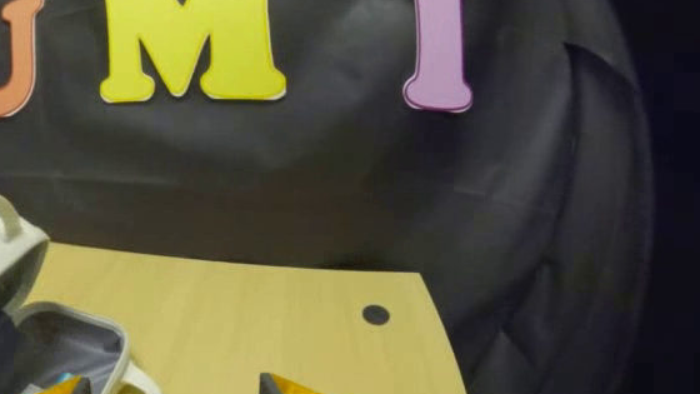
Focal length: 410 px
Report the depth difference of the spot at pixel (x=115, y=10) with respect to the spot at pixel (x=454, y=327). -356 millimetres
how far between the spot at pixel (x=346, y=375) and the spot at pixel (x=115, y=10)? 799 millimetres
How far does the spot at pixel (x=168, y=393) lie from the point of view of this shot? 456 millimetres
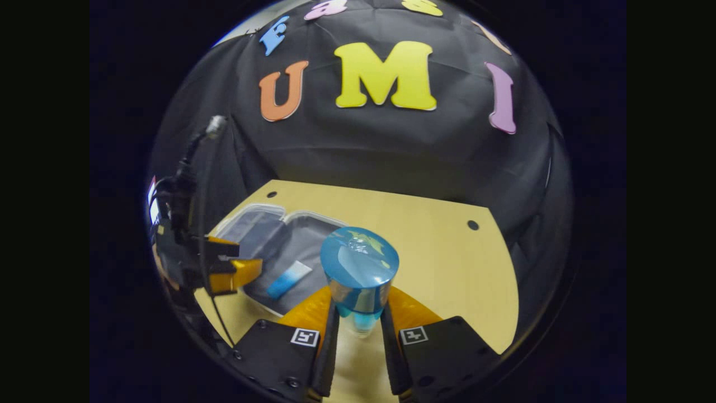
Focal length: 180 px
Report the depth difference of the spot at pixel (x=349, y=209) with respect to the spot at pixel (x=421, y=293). 273 millimetres
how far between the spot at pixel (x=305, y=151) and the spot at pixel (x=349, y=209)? 371 millimetres
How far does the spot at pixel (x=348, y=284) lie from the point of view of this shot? 73 millimetres
